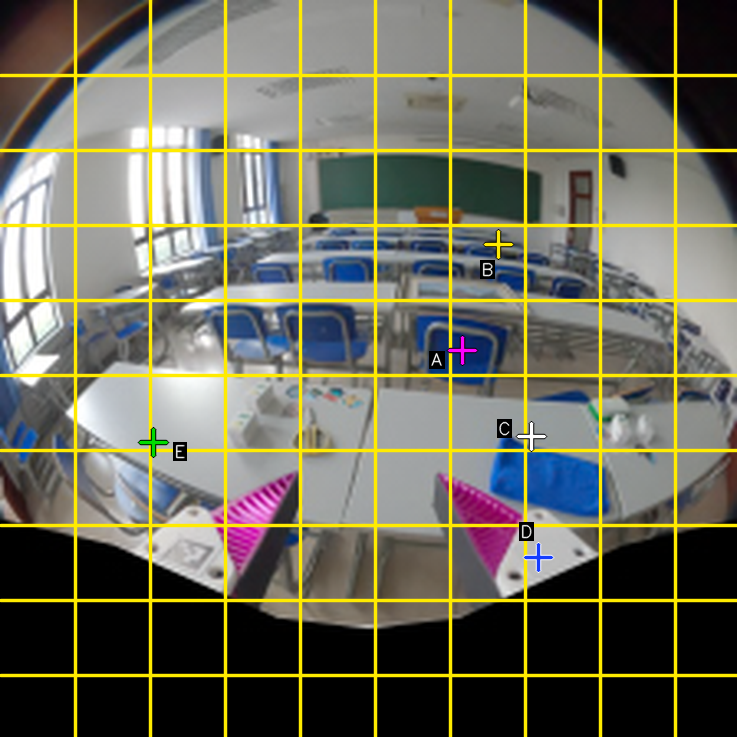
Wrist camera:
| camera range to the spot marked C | 0.60 m |
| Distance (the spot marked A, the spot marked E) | 1.16 m |
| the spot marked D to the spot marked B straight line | 3.87 m |
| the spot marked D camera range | 0.06 m |
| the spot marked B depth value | 3.19 m |
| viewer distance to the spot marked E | 0.59 m |
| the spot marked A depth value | 1.16 m |
